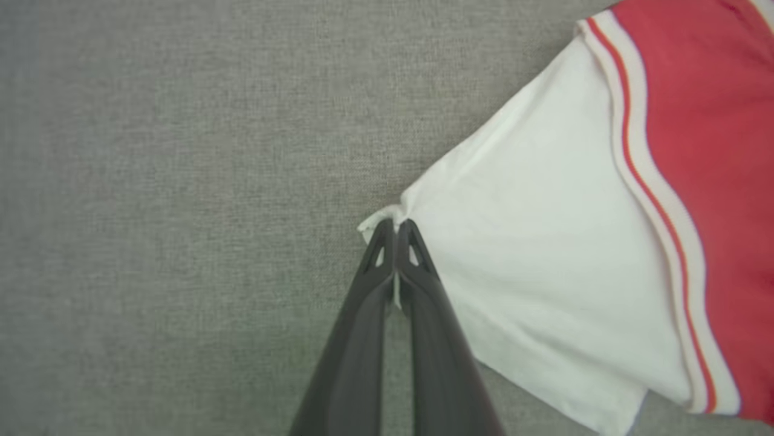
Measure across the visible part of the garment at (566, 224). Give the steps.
True span ≈ 15.6 cm
Edges: (566, 48), (566, 414)
Span in the image = 414 - 48 = 366 px
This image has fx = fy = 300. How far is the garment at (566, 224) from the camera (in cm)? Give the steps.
Depth = focal length * true span / span in the image = 300 * 15.6 / 366 = 12.8 cm
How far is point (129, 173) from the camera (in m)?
0.120
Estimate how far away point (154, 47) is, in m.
0.127
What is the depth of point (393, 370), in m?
0.113
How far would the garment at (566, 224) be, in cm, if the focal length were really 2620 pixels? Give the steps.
Depth = focal length * true span / span in the image = 2620 * 15.6 / 366 = 111.7 cm
